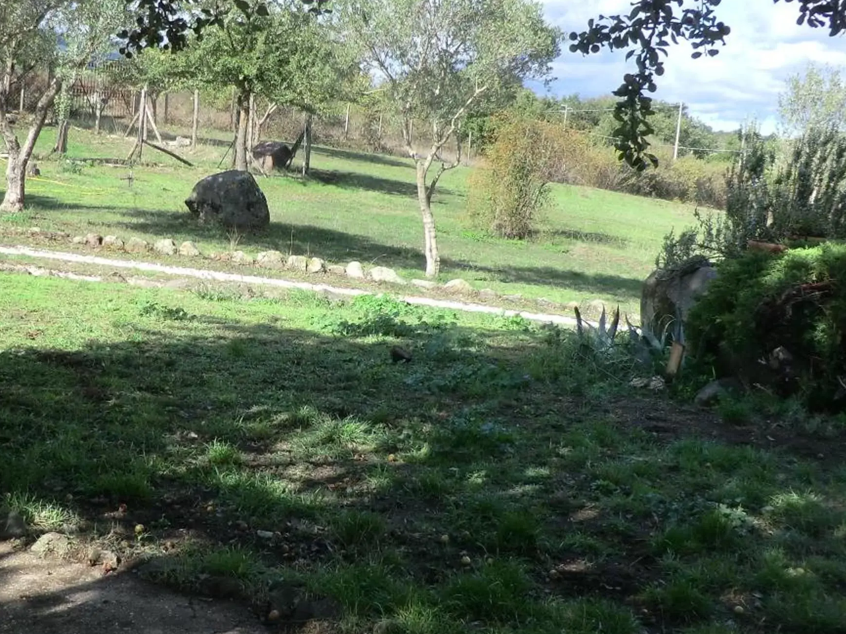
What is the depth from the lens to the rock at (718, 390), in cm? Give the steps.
Edge pixels: (694, 402), (741, 384)
Physical span across the view ≈ 39.1 cm
Span in pixels = √((741 − 694)² + (402 − 384)²) = 50 px
Focal length ≈ 990 px
Distance = focal length × physical span ÷ span in pixels = 990 × 39.1 ÷ 50 = 774.2 cm
